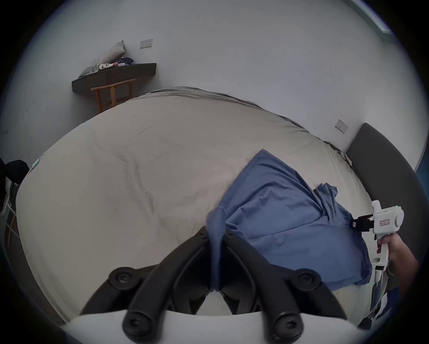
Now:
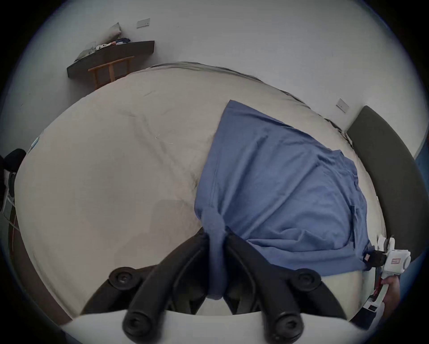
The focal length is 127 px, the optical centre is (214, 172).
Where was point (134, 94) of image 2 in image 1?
[130, 130]
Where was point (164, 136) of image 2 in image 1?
[153, 188]
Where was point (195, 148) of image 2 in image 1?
[181, 203]
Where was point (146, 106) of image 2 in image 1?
[139, 147]
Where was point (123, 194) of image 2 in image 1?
[117, 244]
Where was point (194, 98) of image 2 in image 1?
[187, 138]
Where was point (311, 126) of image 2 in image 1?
[308, 157]
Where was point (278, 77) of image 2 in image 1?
[277, 103]
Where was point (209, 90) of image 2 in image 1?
[203, 126]
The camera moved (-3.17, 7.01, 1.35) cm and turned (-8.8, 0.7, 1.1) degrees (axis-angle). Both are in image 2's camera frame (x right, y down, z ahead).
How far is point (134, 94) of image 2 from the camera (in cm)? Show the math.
In image 1: (130, 130)
Lens distortion: too large to triangulate
Depth by eye ≈ 33.2 cm
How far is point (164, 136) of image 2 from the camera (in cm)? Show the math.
In image 1: (153, 188)
Lens distortion: too large to triangulate
Depth by eye ≈ 23.4 cm
